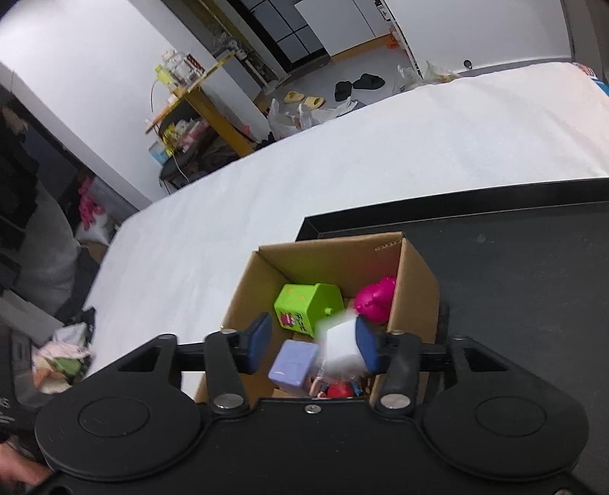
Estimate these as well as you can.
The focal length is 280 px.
As for the spot at (531, 240) and the spot at (139, 293), the farther away is the spot at (139, 293).
The spot at (195, 79) is at a depth of 1.034 meters.
The actual distance between the spot at (531, 240) and the spot at (166, 427) is close to 0.309 meters.
Looking at the spot at (132, 312) and the spot at (486, 61), the one further back is the spot at (486, 61).
In this image, the depth of the spot at (166, 427) is roughly 0.044 meters.
In camera coordinates, the spot at (189, 194) has a depth of 0.858 meters.
The 3D distance between the spot at (132, 312) and the spot at (139, 293) comes to 0.061 meters.
